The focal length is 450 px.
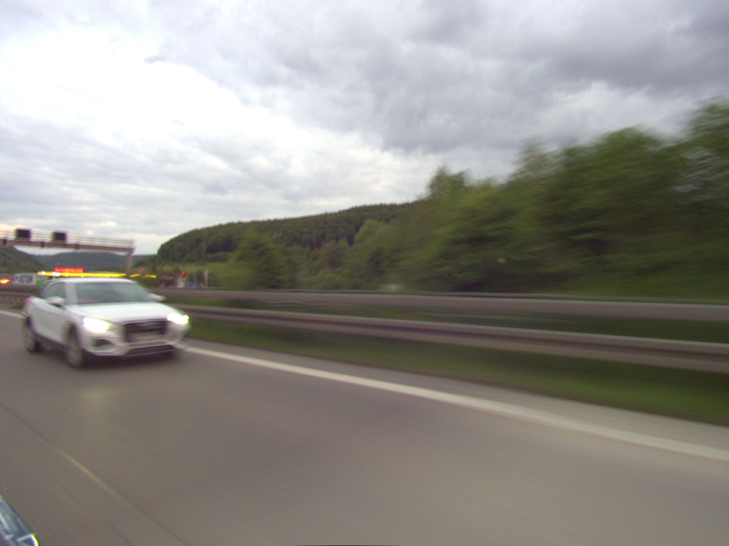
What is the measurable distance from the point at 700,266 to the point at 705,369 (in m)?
27.4

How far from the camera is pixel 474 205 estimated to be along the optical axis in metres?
40.5

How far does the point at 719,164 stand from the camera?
31850 millimetres

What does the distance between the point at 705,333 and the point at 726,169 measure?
35041 millimetres

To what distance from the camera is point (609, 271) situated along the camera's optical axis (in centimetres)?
3427

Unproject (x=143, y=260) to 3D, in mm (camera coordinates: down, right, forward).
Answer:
(-1659, -29265, 59188)

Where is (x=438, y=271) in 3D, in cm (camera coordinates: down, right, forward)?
(-15, 645, 3980)

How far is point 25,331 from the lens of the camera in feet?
32.7

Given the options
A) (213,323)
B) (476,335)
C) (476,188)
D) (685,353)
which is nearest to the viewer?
(685,353)

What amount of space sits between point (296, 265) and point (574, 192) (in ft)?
152

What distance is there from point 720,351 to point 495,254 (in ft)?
108

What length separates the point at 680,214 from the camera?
33374 millimetres

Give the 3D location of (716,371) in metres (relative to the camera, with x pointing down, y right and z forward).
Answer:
(1.09, 4.01, 5.32)

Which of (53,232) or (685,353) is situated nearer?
(685,353)

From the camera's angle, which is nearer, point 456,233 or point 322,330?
point 322,330

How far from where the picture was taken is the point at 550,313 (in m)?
8.19

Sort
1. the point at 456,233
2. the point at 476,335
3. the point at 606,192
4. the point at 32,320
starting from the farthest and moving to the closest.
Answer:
the point at 456,233 → the point at 606,192 → the point at 32,320 → the point at 476,335

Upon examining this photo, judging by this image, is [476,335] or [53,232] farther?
[53,232]

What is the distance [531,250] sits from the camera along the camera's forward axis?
3519 cm

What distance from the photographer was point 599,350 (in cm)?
575

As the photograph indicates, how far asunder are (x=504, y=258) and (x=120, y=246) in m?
50.5

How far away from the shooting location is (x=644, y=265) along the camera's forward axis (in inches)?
1222

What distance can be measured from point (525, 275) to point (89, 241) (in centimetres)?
5381
